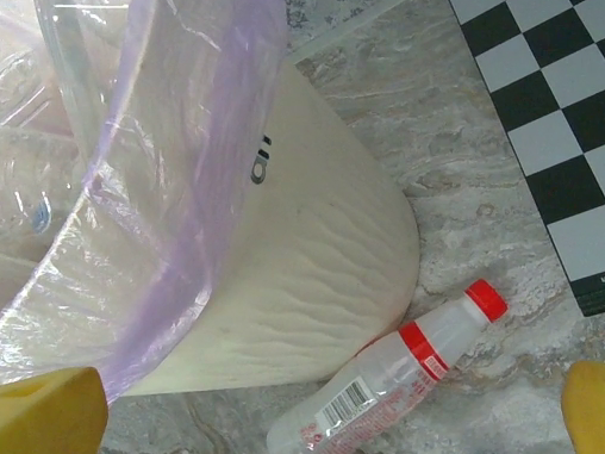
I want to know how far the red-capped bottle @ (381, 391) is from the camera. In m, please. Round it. approximately 0.33 m
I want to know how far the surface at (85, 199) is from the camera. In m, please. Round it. approximately 0.14 m
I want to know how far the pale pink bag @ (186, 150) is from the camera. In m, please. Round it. approximately 0.16 m
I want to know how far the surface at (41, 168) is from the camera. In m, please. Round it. approximately 0.30 m
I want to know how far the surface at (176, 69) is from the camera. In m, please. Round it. approximately 0.15 m
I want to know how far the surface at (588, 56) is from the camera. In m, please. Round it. approximately 0.32 m
